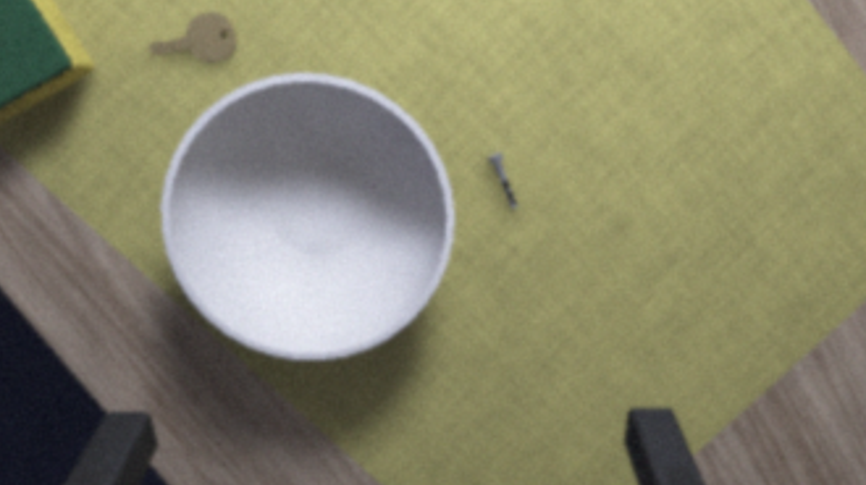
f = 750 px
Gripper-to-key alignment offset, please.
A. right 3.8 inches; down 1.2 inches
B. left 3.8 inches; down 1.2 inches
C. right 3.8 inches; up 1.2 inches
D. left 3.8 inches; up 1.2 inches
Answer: D.
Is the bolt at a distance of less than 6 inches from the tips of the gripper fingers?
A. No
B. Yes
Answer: A.
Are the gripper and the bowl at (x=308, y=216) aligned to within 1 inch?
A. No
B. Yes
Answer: A.
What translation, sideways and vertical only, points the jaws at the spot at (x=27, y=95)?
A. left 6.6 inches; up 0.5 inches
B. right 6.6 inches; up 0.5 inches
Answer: A.
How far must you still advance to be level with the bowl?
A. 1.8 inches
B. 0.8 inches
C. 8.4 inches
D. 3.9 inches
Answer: C.
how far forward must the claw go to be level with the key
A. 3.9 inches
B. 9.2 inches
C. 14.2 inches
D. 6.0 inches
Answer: B.
